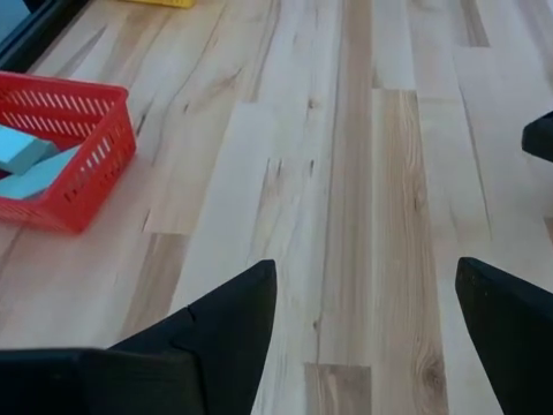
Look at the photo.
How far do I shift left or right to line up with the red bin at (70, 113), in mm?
226 millimetres to the left
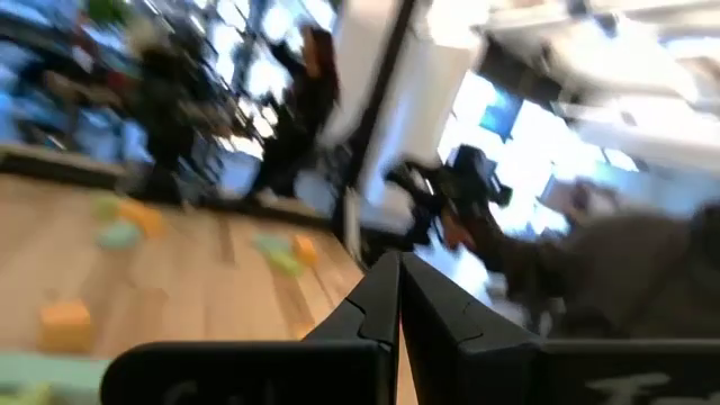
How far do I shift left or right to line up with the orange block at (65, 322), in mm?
261 millimetres to the left
